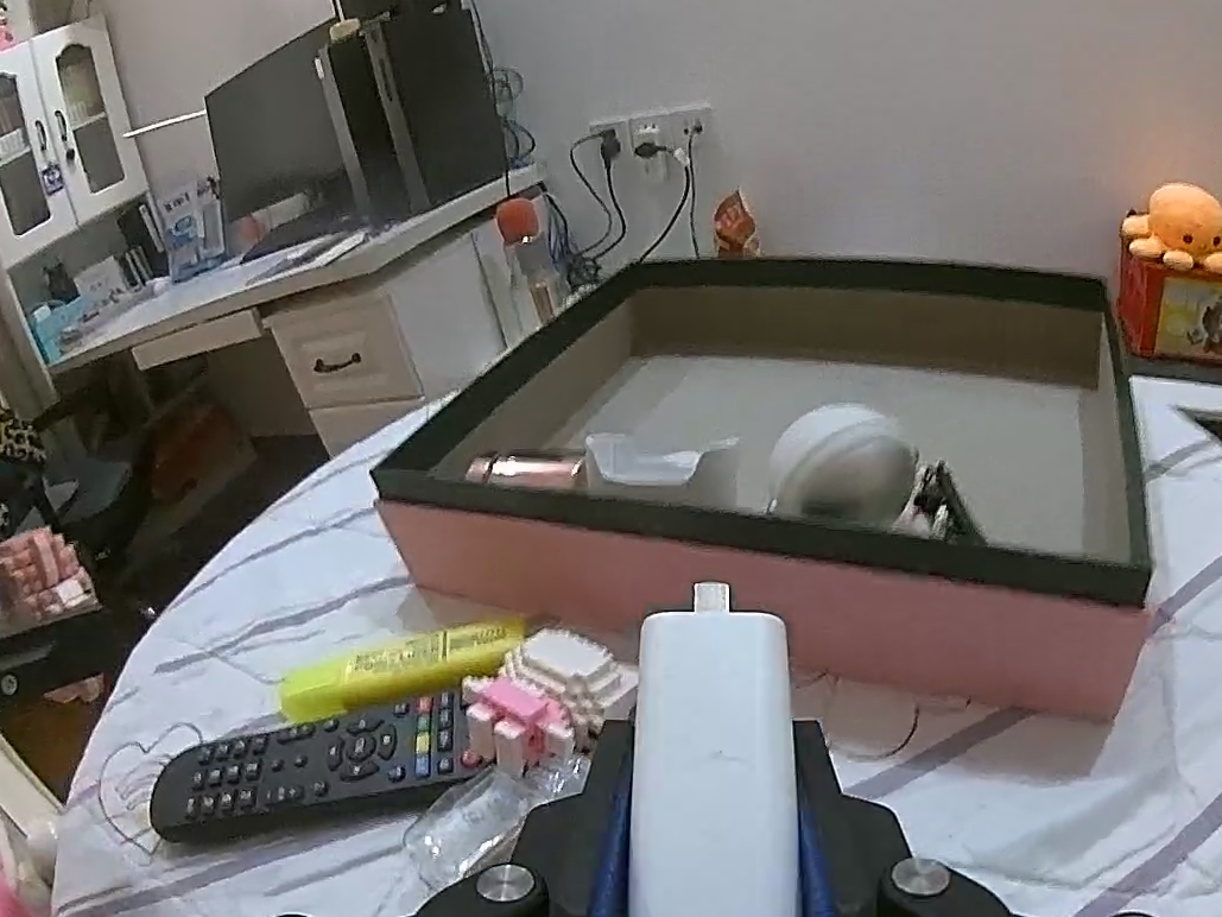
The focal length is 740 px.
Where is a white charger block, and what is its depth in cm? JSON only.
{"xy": [713, 794], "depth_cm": 9.0}
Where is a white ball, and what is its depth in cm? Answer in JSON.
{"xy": [839, 466], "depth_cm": 20.7}
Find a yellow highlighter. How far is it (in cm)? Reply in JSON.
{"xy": [398, 668], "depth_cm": 24.7}
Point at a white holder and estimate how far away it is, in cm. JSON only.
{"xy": [651, 469], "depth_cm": 24.6}
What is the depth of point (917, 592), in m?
0.196
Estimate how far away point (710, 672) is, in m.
0.102
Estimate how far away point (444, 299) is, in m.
1.105
